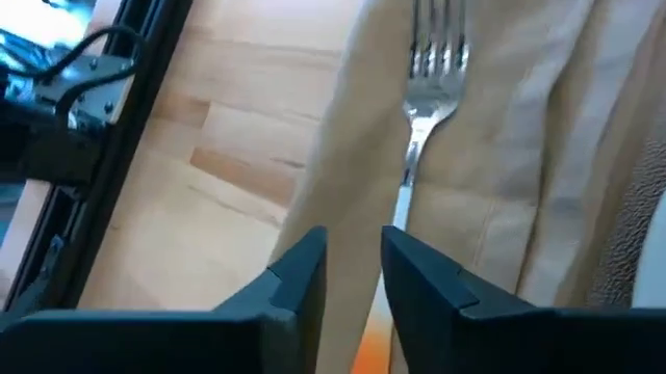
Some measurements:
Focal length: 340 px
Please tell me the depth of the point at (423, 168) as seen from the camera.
13.8 cm.

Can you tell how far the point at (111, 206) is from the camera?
29.0 cm.

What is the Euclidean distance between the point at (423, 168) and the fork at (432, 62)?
4.7 cm.

